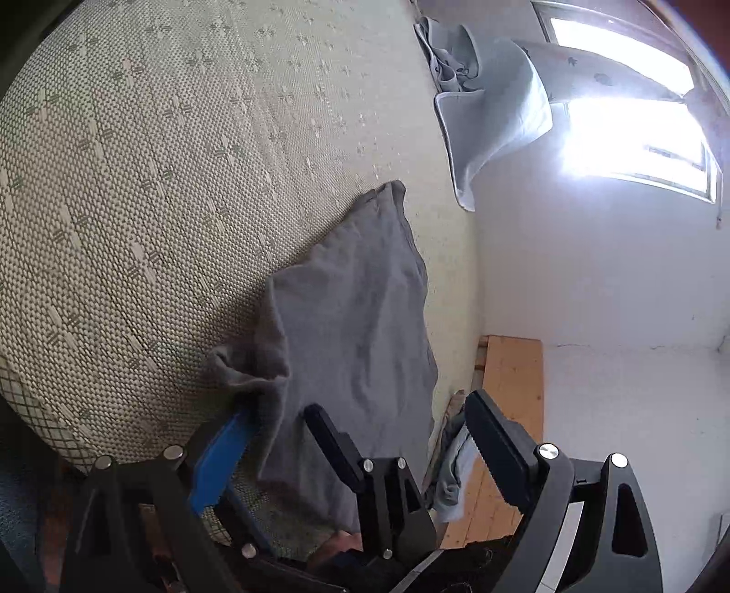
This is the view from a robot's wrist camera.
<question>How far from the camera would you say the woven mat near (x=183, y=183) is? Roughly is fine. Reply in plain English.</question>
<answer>Measured from the camera, the woven mat near (x=183, y=183) is 0.10 metres away.</answer>
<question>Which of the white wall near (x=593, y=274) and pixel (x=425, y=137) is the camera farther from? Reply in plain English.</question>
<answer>Ranking the white wall near (x=593, y=274) and pixel (x=425, y=137) by depth, the farther comes out as the white wall near (x=593, y=274).</answer>
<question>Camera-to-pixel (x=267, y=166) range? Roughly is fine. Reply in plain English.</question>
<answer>Pixel (x=267, y=166) sits 0.14 metres from the camera.</answer>
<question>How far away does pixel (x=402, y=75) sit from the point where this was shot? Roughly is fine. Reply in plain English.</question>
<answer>The estimated depth of pixel (x=402, y=75) from the camera is 0.33 metres.</answer>
